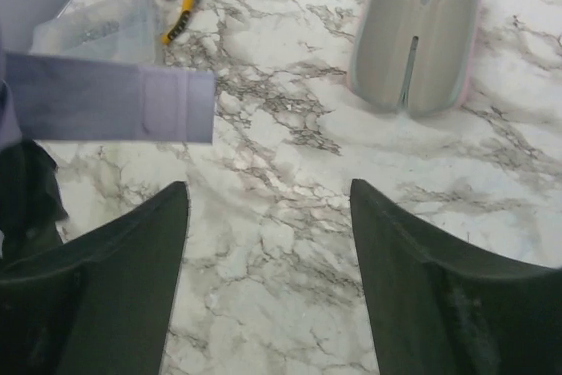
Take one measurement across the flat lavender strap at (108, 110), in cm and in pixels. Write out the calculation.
Actual span ≈ 2.7 cm
Endpoints: (106, 140), (112, 63)
Apparent span = √((112 − 106)² + (140 − 63)²) = 77 px
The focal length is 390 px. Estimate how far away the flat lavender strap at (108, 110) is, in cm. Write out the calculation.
Depth = focal length × actual span / apparent span = 390 × 2.7 / 77 = 13.7 cm
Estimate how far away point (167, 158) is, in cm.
52.3
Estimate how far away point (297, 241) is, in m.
0.443
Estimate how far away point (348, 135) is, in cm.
46.8
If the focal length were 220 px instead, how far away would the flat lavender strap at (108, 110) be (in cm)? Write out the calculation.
Depth = focal length × actual span / apparent span = 220 × 2.7 / 77 = 7.7 cm
